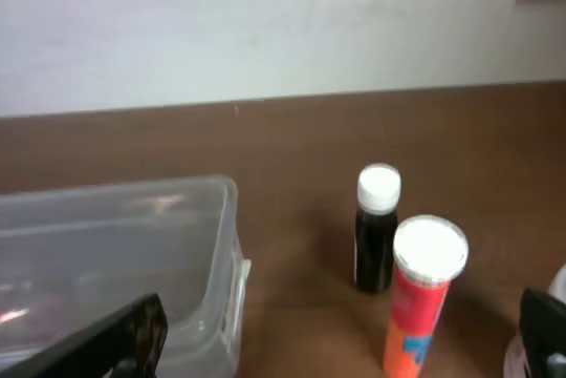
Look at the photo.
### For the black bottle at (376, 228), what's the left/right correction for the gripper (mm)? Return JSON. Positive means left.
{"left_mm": -34}

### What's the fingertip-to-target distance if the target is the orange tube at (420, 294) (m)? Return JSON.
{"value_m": 0.083}

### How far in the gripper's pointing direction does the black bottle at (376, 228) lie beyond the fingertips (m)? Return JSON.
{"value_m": 0.139}

